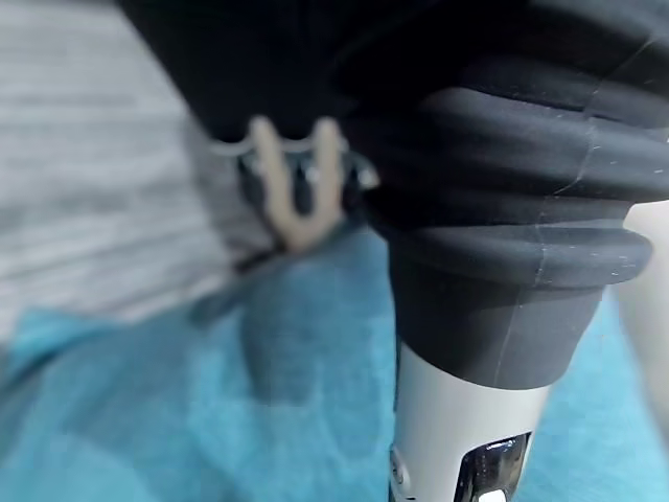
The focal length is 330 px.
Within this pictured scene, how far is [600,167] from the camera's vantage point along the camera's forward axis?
72 millimetres

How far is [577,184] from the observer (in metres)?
0.071

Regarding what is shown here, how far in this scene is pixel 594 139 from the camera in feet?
0.231

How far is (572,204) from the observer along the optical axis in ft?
0.239

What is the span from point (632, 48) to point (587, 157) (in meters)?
0.030

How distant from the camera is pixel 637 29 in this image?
2.74 inches

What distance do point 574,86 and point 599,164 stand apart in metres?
0.021

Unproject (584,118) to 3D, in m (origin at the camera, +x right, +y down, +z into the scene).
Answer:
(0.053, -0.033, 0.072)

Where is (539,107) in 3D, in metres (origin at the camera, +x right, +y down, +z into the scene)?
(0.040, -0.033, 0.066)

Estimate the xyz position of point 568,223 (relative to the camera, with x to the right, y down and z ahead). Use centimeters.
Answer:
(5.2, -1.1, 7.5)

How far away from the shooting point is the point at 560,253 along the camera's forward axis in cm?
7.8

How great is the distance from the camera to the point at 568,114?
6.7 centimetres

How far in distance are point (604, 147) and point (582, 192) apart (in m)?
0.011

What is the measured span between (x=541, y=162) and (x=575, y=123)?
0.040ft

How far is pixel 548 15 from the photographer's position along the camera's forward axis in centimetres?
6.7

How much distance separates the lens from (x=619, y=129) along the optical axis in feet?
0.258
